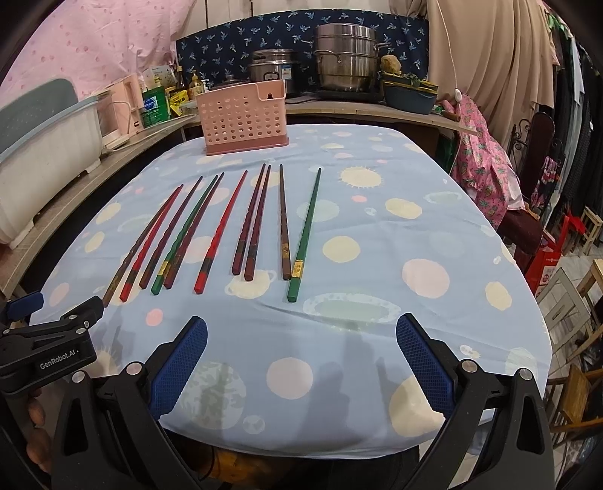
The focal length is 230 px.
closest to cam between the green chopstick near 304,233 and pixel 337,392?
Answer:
Closer: pixel 337,392
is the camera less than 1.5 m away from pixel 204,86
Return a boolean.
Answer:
True
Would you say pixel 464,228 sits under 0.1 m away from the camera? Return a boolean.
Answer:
False
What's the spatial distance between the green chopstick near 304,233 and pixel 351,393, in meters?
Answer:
Straight line: 0.160 m.
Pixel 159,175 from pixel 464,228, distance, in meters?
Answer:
About 0.552 m, straight-line.
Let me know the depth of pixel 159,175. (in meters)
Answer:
0.414 m.
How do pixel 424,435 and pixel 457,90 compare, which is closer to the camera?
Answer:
It looks like pixel 424,435 is nearer.
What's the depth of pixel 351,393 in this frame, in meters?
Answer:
Roughly 0.127 m from the viewpoint.
